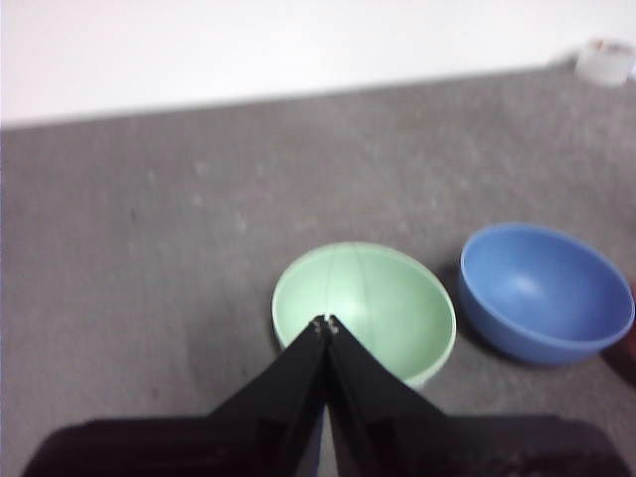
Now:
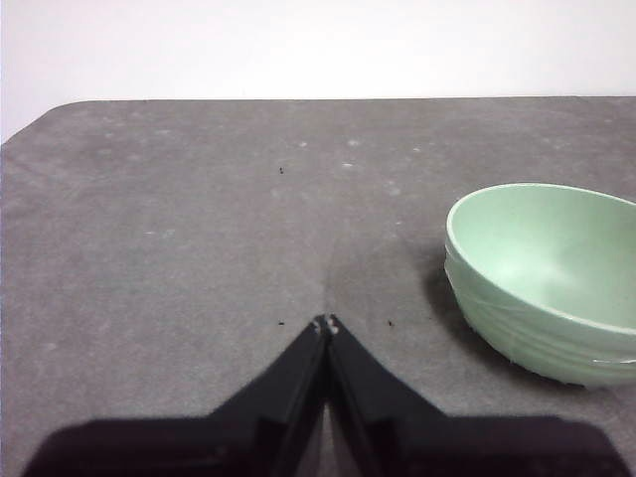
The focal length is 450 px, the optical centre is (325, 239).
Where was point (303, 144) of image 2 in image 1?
[151, 176]
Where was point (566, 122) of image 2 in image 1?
[385, 121]
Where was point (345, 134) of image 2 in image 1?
[192, 157]
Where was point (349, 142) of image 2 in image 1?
[196, 167]
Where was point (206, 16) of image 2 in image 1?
[20, 38]
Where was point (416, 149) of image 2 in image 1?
[259, 170]
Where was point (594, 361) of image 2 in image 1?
hidden
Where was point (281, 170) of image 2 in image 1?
[133, 214]
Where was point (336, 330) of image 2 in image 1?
on the gripper
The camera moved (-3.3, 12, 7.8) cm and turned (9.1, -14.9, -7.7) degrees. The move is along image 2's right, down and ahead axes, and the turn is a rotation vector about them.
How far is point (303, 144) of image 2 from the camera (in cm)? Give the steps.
Same point in image 1: (151, 176)
Lens distortion: small
Corrected for the turn = (151, 176) rotated by (-9.1, 14.9, 7.7) degrees = (281, 236)
Disparity in y = 236 - 144 = 92 px
Pixels from centre = 236 - 239 = -3 px
Depth = (focal length * move down - pixels from centre * move ahead) / disparity = (450 * 12 - (-3) * 7.8) / 92 = (5400 - (-23.4)) / 92 = 5423.4 / 92 = 58.9 cm
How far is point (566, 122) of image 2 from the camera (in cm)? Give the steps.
Same point in image 1: (385, 121)
Lens distortion: small
Corrected for the turn = (385, 121) rotated by (-9.1, 14.9, 7.7) degrees = (519, 207)
Disparity in y = 207 - 122 = 85 px
Pixels from centre = 207 - 239 = -32 px
Depth = (focal length * move down - pixels from centre * move ahead) / disparity = (450 * 12 - (-32) * 7.8) / 85 = (5400 - (-249.6)) / 85 = 5649.6 / 85 = 66.5 cm
